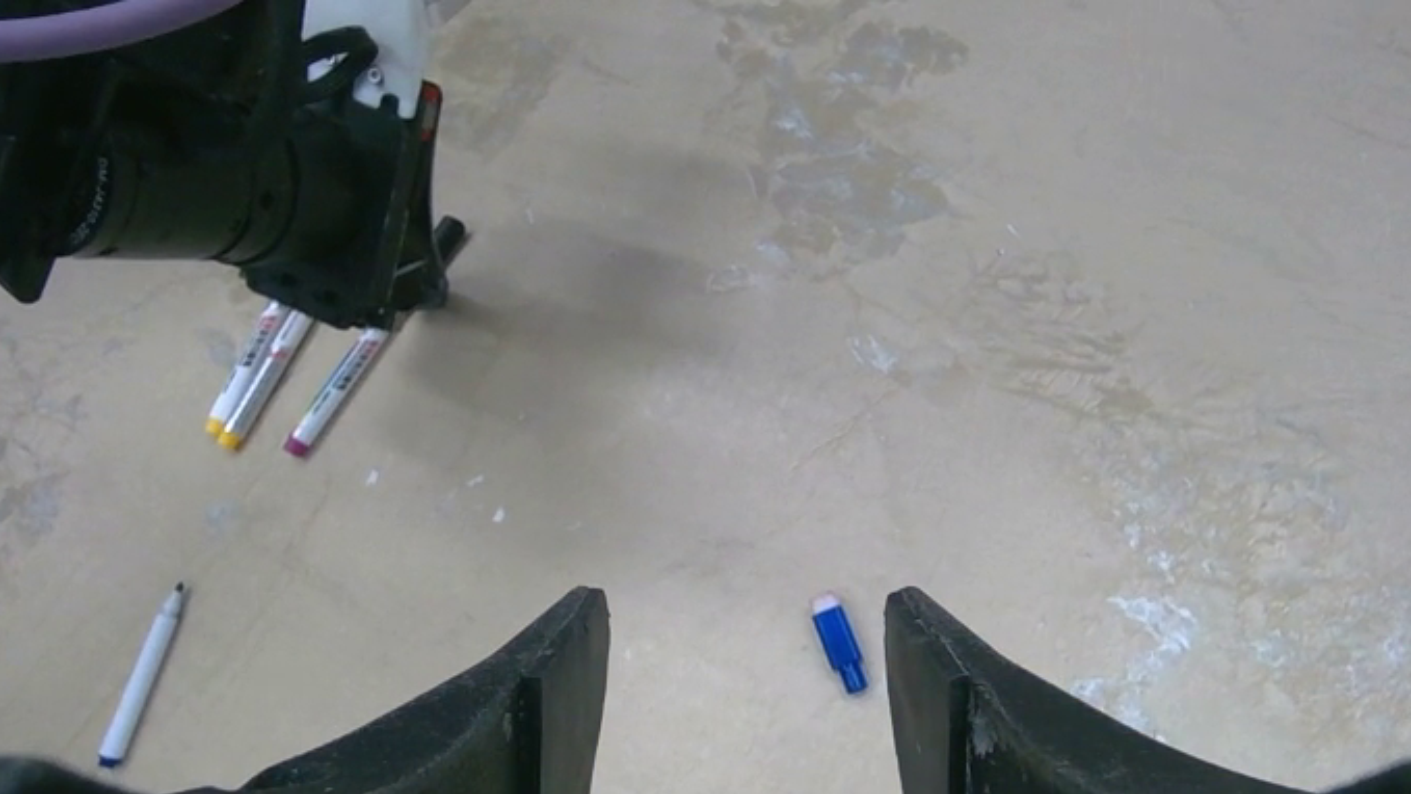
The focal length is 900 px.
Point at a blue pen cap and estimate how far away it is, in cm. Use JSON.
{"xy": [844, 655], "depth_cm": 35.0}
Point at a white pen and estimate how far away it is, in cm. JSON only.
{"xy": [134, 697], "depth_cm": 40.9}
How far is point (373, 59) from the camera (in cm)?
31.9
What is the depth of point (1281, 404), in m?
0.352
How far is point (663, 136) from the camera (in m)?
0.449
